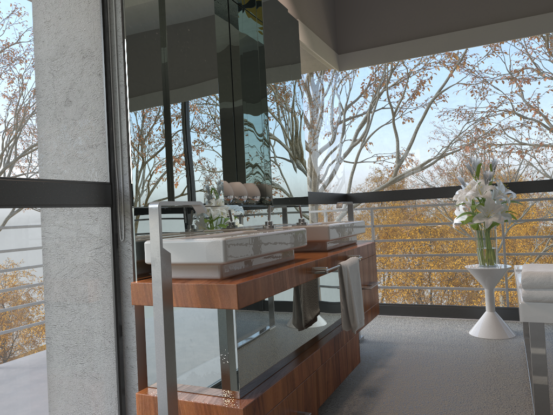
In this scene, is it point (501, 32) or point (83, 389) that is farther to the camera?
point (83, 389)

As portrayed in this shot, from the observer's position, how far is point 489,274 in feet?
10.8

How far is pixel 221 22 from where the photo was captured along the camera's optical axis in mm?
2900

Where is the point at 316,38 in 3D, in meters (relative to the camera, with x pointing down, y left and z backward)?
(-1.31, -0.32, -3.80)

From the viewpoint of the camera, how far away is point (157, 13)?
2.01 metres

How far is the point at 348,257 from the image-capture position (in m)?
2.62

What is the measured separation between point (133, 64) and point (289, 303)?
3.80 ft

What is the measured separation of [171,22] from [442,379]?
2.23m

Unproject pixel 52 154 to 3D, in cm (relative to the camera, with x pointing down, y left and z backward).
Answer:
(-56, 260, -556)

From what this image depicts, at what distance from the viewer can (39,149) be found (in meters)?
5.71

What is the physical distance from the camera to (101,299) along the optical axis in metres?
5.29

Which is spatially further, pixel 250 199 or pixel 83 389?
pixel 83 389

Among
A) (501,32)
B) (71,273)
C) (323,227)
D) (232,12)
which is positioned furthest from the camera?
(71,273)

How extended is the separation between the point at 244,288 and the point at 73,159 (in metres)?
4.76

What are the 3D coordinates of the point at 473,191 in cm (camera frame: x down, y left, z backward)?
(-8, -135, -327)

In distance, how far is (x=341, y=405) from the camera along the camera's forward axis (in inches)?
90.1

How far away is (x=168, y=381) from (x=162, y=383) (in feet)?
0.06

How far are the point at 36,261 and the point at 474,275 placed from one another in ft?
9.93

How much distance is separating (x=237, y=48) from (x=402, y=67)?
4.11m

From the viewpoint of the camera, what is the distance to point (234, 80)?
2.97m

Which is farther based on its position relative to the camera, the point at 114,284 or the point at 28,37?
the point at 28,37

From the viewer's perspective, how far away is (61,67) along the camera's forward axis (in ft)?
18.5

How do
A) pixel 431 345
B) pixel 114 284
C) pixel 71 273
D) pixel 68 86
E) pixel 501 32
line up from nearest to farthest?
pixel 114 284 → pixel 431 345 → pixel 501 32 → pixel 71 273 → pixel 68 86
